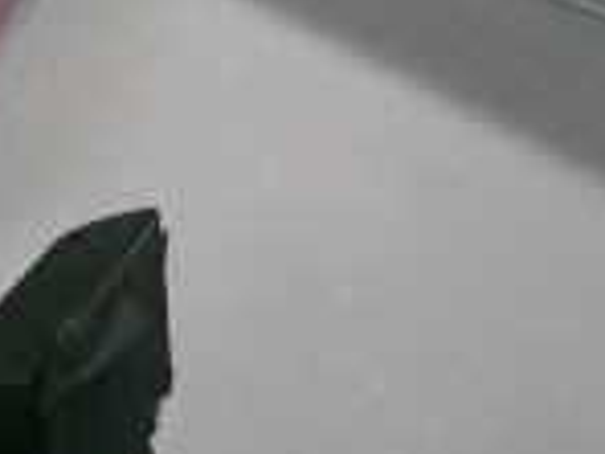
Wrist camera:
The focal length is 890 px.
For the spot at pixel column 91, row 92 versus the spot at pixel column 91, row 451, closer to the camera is the spot at pixel column 91, row 451.
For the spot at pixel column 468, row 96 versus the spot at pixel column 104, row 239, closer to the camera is the spot at pixel column 104, row 239.
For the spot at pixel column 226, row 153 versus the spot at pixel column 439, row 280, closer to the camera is the spot at pixel column 439, row 280.
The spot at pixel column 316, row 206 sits 214 millimeters from the camera.
